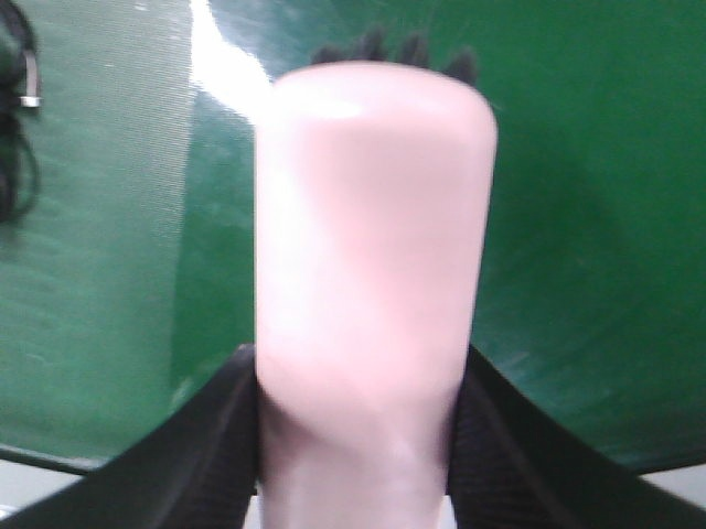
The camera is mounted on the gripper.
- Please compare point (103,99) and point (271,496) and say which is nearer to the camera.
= point (271,496)
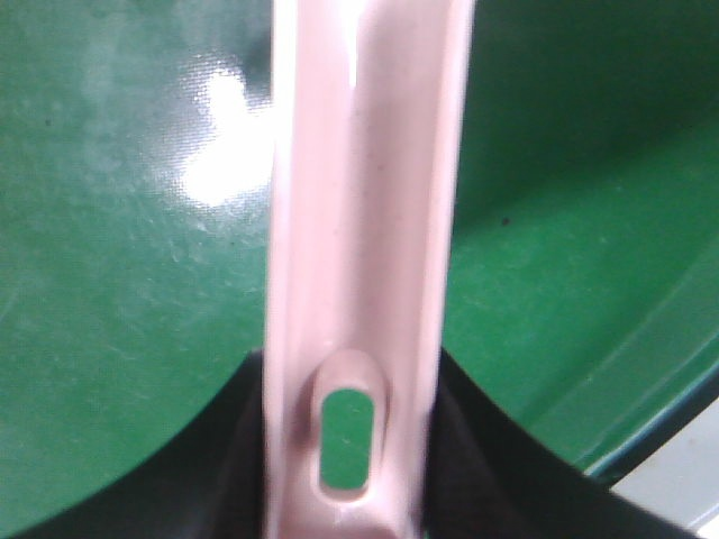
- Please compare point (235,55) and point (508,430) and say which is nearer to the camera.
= point (508,430)
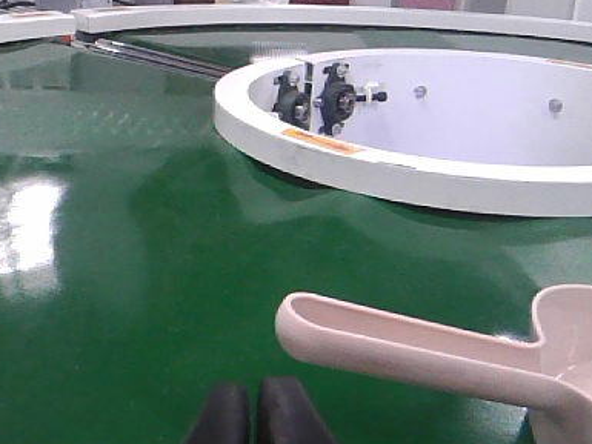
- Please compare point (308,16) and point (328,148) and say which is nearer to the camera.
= point (328,148)
